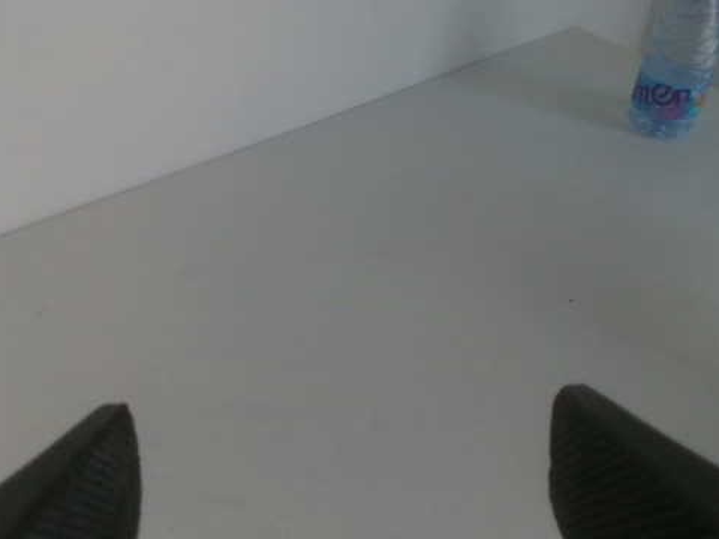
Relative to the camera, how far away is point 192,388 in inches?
18.48

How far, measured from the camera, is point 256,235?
1.935 ft

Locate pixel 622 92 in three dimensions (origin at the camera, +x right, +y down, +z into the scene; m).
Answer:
(0.279, -0.189, 0.739)

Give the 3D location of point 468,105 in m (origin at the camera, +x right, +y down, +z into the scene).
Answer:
(0.116, -0.176, 0.735)

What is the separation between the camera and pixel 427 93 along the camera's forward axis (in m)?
0.758

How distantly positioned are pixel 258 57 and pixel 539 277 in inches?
13.09

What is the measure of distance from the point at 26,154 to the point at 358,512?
41.0 centimetres

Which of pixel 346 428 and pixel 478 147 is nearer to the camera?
pixel 346 428

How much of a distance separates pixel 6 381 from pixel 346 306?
25.3cm

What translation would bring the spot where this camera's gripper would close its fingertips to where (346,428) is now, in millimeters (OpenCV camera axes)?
(-7, 73, 322)

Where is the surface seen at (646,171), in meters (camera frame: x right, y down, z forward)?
(0.261, -0.090, 0.634)

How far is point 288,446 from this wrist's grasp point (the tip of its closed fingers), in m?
0.327

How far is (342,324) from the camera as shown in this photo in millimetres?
510

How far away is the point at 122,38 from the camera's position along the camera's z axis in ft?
1.834

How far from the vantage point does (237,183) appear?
64.7 cm

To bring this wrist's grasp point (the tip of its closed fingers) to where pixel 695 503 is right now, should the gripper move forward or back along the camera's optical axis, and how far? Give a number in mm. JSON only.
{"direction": "back", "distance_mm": 39}

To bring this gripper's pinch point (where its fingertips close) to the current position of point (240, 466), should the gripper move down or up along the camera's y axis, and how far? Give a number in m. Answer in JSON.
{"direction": "down", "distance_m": 0.093}

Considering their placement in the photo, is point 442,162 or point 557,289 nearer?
point 557,289

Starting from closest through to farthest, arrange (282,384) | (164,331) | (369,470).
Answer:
(369,470) → (282,384) → (164,331)

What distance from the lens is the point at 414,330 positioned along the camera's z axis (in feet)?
1.648

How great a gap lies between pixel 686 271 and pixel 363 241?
9.97 inches

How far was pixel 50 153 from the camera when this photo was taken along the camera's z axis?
58.2 cm

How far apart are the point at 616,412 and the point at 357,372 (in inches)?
14.81

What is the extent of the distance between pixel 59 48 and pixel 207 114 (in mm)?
149

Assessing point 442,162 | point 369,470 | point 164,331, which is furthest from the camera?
point 442,162

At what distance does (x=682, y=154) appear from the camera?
0.651m

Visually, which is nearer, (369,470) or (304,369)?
(369,470)
